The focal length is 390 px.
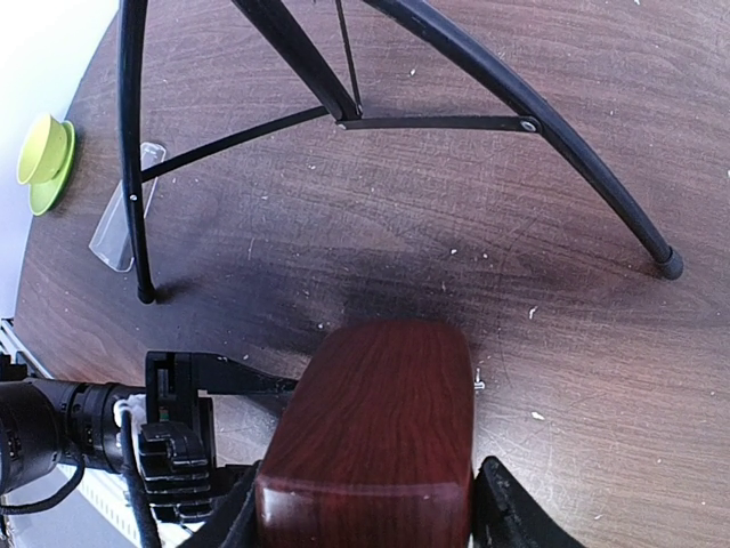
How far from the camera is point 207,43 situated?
0.371 meters

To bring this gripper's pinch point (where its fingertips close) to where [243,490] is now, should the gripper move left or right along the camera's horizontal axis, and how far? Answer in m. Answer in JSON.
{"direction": "left", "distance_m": 0.030}

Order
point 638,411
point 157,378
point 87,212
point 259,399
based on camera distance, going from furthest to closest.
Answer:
point 87,212
point 259,399
point 638,411
point 157,378

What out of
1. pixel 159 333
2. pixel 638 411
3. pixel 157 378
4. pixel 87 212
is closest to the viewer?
pixel 157 378

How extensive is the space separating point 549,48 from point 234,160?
11.30 inches

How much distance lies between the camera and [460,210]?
259 mm

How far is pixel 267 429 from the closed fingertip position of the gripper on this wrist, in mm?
220

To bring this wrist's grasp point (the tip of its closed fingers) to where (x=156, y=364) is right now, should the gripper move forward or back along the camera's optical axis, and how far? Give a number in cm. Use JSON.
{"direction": "forward", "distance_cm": 9.3}

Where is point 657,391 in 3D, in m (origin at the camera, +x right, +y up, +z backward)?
(0.192, -0.080, -0.201)

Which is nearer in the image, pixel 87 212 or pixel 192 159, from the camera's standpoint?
pixel 192 159

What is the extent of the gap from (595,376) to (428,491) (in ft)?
0.668

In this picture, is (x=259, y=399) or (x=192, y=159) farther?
(x=259, y=399)

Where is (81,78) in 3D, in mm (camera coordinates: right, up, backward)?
(-498, 333, -479)

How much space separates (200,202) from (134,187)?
0.422 ft

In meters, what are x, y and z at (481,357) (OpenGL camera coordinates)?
(0.073, -0.057, -0.243)

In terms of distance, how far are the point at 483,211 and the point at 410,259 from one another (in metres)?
0.060

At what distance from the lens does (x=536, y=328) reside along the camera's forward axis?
23.4 centimetres

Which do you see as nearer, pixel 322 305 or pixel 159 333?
pixel 322 305

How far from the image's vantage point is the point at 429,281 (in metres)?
0.260

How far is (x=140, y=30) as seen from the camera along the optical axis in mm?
127

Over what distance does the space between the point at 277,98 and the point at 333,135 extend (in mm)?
76

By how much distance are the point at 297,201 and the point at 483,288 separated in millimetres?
157

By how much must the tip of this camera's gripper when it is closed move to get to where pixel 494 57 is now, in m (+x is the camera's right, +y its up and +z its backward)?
(0.045, 0.135, -0.034)

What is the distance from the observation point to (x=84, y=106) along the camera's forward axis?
0.451m

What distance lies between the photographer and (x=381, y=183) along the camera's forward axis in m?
0.280

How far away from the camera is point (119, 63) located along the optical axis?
13.6 cm

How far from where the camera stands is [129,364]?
342 millimetres
